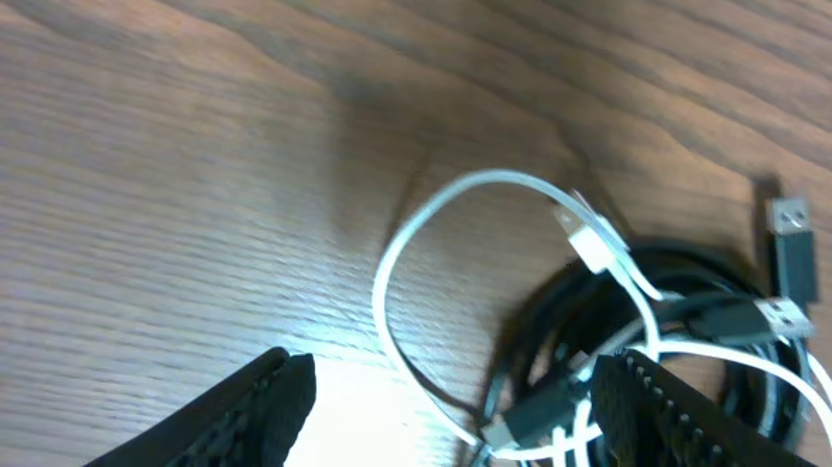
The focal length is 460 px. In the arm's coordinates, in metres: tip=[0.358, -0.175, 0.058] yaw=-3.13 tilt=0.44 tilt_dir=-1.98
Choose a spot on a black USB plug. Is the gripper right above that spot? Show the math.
Black USB plug: pixel (793, 250)
Going straight down, the gripper lands at: (416, 298)
Error right in the image ≈ 0.133 m
Error up in the image ≈ 0.016 m
Image right, in the arm's axes = (cos(yaw), sin(yaw)) = (cos(-3.13), sin(-3.13)) = (-1.000, -0.012)
Image up, in the arm's axes = (-sin(yaw), cos(yaw)) = (0.012, -1.000)
Move = error right × image right + error up × image up = 0.133 × (-1.000, -0.012) + 0.016 × (0.012, -1.000) = (-0.133, -0.018) m
New position = tip + move = (0.358, -0.175) + (-0.133, -0.018) = (0.225, -0.193) m
Distance to move = √((-0.133)² + (-0.018)²) = 0.134 m
Lined up (within 0.02 m)? 0.134 ≥ 0.02, so no
